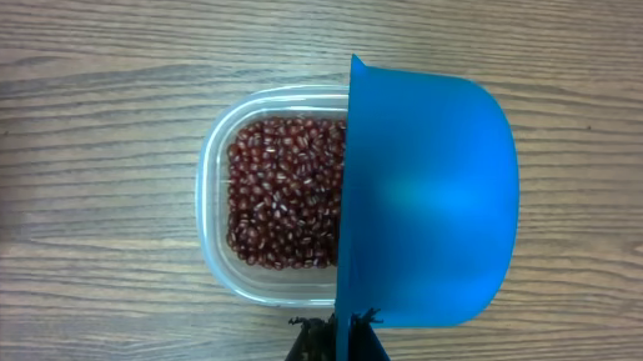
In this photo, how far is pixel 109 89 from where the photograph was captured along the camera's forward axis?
275 mm

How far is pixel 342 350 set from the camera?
0.076 metres

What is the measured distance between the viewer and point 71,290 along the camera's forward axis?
28.2cm

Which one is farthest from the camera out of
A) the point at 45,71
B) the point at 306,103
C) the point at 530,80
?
the point at 530,80

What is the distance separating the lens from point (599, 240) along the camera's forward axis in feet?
1.005

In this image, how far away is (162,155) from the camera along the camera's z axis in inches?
11.04

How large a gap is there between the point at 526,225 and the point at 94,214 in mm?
311

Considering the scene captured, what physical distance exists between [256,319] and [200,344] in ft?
0.141

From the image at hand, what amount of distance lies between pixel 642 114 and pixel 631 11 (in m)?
0.079

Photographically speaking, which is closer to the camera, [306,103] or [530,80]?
[306,103]

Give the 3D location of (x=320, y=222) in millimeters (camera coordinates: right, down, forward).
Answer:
(0, 26, 250)

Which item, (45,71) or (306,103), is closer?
(306,103)

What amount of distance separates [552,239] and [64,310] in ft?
1.175

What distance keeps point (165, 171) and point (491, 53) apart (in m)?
0.246

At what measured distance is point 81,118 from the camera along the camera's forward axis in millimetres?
275

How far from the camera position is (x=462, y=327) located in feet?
0.993

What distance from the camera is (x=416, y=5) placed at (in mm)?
286

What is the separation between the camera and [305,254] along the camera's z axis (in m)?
0.250

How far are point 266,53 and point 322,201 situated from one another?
0.112 meters

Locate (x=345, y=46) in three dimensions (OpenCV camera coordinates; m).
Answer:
(0.017, -0.093, 0.284)

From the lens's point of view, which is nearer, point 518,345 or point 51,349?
point 51,349

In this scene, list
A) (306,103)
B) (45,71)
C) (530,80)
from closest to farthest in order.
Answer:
1. (306,103)
2. (45,71)
3. (530,80)

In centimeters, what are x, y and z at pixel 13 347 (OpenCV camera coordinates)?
(-20.7, 11.3, 28.1)
